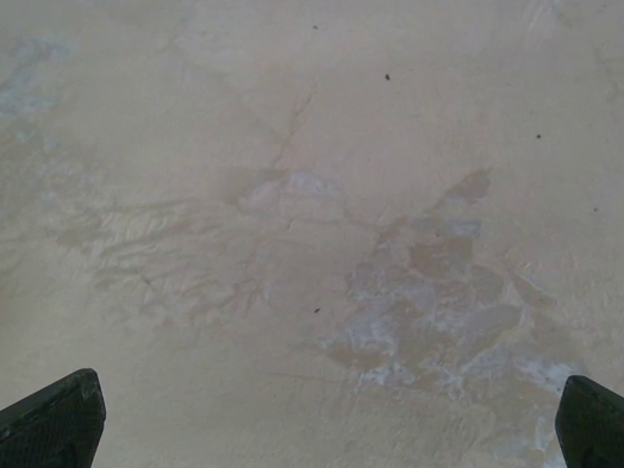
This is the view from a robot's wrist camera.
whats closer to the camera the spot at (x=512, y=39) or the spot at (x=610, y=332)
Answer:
the spot at (x=610, y=332)
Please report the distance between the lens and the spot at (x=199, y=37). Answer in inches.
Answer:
10.5 in
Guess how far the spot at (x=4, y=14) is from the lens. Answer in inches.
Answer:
10.9 in
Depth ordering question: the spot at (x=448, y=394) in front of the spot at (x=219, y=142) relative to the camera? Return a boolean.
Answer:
true
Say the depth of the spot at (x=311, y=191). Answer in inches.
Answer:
8.7 in
